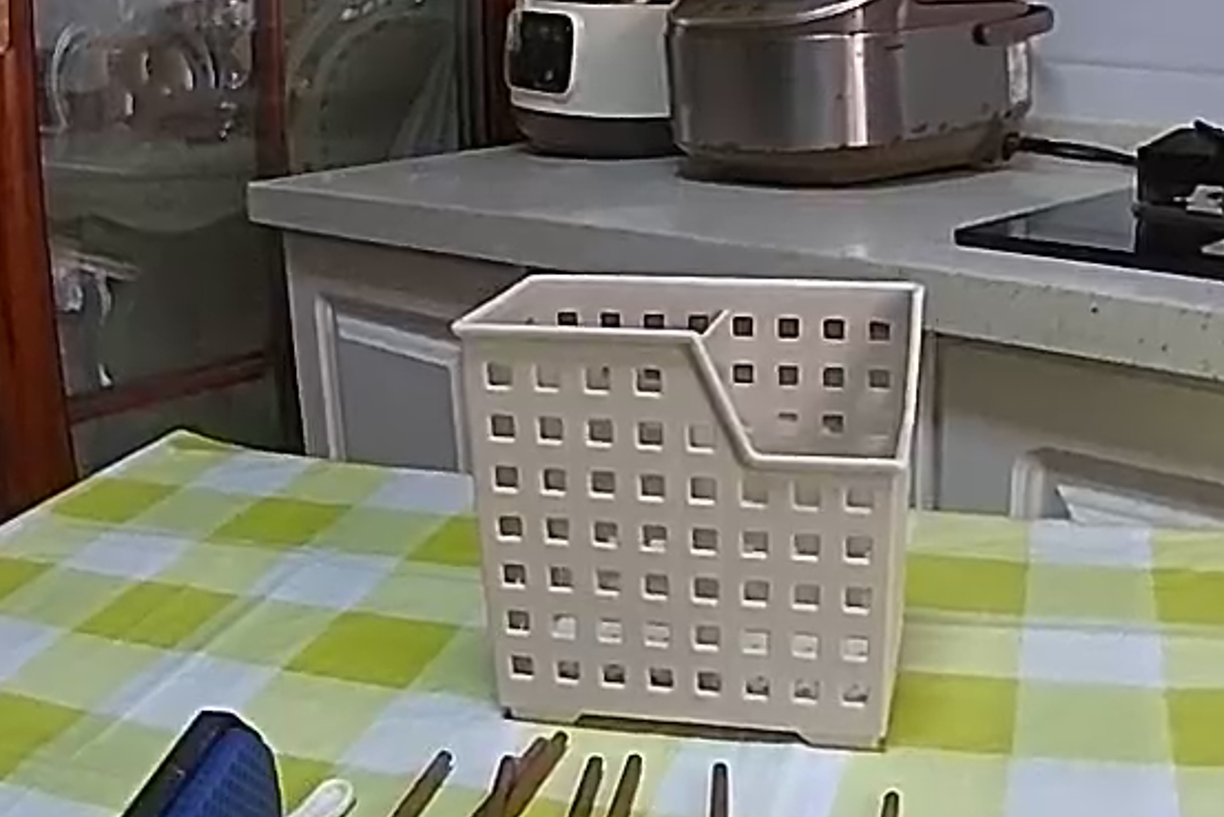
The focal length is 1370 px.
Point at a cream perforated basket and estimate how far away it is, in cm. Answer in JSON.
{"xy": [693, 454], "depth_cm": 43.5}
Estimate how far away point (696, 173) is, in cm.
123.9
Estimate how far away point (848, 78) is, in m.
1.10
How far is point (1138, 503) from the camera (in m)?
0.77
